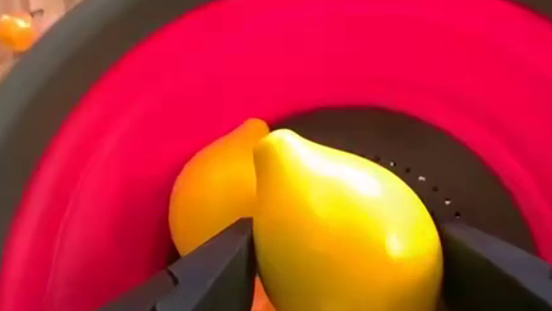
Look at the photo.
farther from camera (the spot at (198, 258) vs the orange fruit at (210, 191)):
the orange fruit at (210, 191)
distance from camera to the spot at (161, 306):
62 mm
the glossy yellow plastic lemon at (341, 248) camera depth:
85 mm
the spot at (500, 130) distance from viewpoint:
133 mm
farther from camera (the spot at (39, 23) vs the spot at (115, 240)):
the spot at (39, 23)
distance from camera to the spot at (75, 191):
125 mm
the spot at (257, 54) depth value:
141 mm
